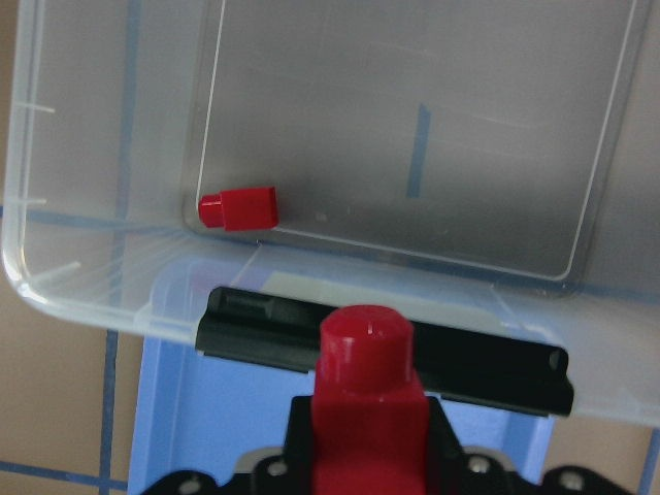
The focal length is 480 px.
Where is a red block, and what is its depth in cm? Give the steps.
Pixel: (234, 210)
Endpoints: (199, 212), (276, 207)
Size in pixels = √((276 - 199)² + (212 - 207)²) = 77 px
True size ≈ 5.9 cm
Distance = focal length × true size / size in pixels = 480 × 5.9 / 77 = 36.8 cm
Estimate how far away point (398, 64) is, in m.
0.37
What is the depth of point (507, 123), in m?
0.37
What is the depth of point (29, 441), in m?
0.43
